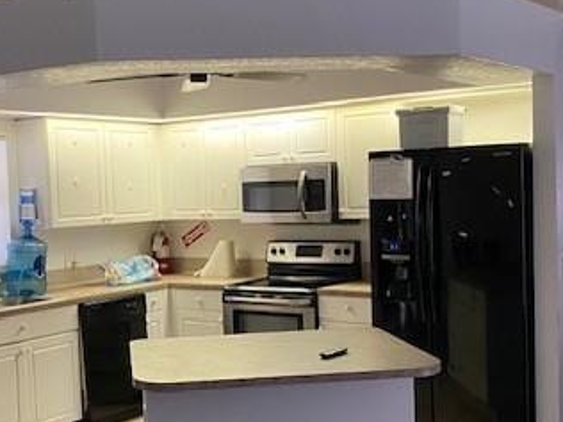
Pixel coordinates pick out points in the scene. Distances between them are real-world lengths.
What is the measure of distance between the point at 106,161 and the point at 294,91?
55.9 inches

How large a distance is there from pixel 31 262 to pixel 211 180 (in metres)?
1.50

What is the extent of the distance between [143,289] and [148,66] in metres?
2.77

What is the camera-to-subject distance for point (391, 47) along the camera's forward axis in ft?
11.1

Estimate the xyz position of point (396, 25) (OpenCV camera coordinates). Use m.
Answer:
(0.43, -0.70, 3.38)

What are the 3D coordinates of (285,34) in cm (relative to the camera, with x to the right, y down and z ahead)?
(1, -66, 329)

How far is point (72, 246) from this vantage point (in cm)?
603

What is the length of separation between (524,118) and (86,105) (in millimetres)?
2776

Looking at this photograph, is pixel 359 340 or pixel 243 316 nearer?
pixel 359 340

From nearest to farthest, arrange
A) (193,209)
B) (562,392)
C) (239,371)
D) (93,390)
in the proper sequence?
1. (239,371)
2. (562,392)
3. (93,390)
4. (193,209)

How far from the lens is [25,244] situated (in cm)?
545

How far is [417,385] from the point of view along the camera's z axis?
478 cm

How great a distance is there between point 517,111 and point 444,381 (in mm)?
1722

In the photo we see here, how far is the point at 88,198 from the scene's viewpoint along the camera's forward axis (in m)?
5.84

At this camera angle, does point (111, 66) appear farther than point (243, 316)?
No

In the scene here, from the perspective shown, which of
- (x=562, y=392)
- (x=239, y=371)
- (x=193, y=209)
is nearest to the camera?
(x=239, y=371)

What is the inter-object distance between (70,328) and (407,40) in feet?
9.47

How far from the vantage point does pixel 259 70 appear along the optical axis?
362 cm

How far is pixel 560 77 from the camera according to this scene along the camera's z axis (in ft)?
14.9

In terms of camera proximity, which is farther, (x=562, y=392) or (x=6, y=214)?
(x=6, y=214)

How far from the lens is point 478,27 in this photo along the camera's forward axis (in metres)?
3.61

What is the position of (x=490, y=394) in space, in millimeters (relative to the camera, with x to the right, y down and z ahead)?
(1086, 958, 4574)

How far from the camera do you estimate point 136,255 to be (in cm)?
659
